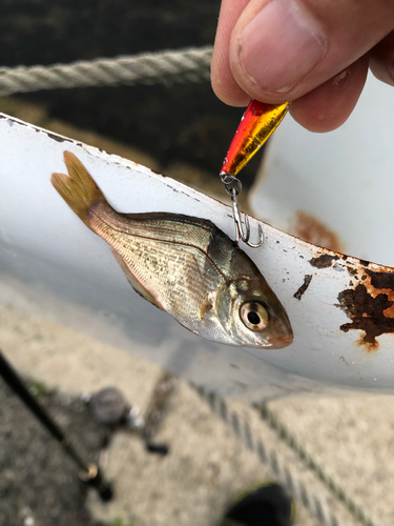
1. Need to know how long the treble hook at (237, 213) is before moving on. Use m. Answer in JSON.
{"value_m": 0.018}
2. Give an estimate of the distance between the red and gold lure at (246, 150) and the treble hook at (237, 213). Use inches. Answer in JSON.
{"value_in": 0.6}
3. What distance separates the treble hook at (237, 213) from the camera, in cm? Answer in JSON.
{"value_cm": 11.3}
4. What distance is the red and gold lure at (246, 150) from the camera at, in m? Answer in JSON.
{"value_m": 0.117}
